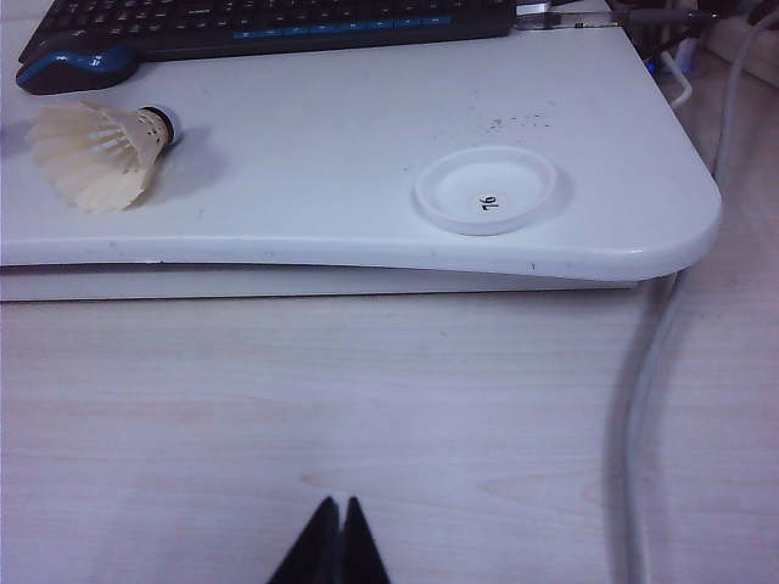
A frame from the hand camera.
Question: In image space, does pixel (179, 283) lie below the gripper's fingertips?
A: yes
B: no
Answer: B

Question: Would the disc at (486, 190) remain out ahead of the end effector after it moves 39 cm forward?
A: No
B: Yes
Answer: A

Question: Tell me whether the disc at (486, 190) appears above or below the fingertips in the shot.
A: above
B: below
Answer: A

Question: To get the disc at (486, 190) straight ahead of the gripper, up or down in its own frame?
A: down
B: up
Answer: A

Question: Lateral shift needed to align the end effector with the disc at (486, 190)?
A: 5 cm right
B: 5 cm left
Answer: A

